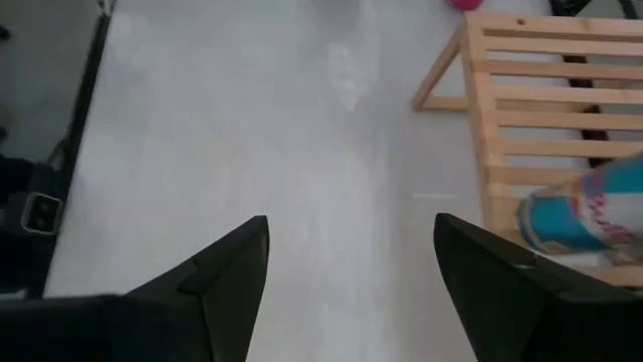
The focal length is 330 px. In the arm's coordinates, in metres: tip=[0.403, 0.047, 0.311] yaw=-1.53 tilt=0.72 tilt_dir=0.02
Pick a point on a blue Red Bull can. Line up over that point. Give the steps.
Blue Red Bull can: at (579, 215)
Where the gripper would land: (323, 286)
Gap right in the picture ≈ 0.149 m
Gap up in the picture ≈ 0.030 m
Picture right, in the arm's axes = (cos(yaw), sin(yaw)) = (cos(-1.53), sin(-1.53)) = (0.041, -0.999)
Picture up, in the arm's axes = (-sin(yaw), cos(yaw)) = (0.999, 0.041)
Move = gap right * picture right + gap up * picture up = 0.149 * (0.041, -0.999) + 0.030 * (0.999, 0.041) = (0.036, -0.148) m
Target = tip + move = (0.403, 0.047) + (0.036, -0.148) = (0.439, -0.101) m
Length of the move = sqrt(0.036^2 + (-0.148)^2) = 0.152 m
Lined up before moving (within 0.02 m)? 0.152 >= 0.02, so no
